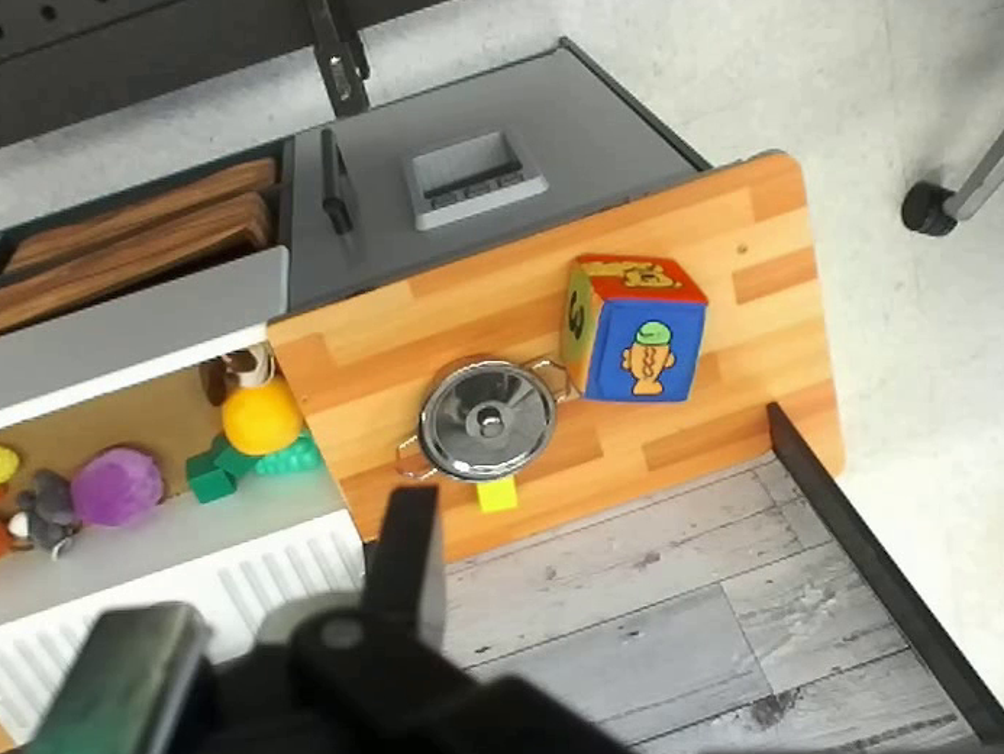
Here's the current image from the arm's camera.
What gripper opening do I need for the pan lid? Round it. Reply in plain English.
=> 10 cm or so.
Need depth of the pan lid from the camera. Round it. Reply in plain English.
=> Roughly 79 cm from the viewpoint.
